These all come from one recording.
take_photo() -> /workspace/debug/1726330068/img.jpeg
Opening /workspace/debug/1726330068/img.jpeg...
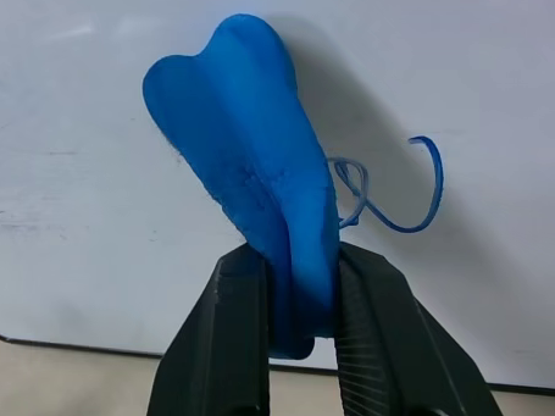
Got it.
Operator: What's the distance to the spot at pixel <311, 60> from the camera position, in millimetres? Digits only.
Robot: 115
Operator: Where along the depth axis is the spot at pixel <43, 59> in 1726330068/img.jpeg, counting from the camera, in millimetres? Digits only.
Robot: 127
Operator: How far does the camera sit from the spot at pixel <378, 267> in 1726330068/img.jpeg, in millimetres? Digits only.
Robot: 82
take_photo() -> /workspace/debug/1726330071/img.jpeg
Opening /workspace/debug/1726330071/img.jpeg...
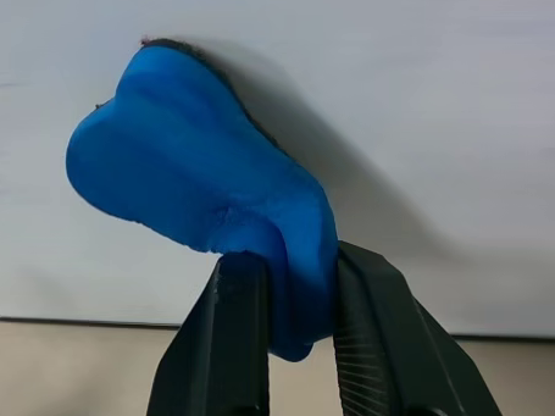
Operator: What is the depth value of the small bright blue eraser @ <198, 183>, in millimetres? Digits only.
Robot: 87
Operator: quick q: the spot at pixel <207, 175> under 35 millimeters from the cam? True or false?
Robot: false
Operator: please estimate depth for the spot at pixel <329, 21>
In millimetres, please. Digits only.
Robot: 83
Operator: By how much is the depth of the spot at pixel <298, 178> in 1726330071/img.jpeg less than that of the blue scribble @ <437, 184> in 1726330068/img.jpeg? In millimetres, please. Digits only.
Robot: 45
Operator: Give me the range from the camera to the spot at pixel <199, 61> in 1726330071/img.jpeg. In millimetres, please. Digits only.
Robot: 89
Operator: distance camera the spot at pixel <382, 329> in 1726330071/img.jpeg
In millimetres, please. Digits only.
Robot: 69
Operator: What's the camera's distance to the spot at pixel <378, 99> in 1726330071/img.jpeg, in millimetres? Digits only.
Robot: 94
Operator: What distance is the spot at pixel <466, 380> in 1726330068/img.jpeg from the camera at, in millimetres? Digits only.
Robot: 66
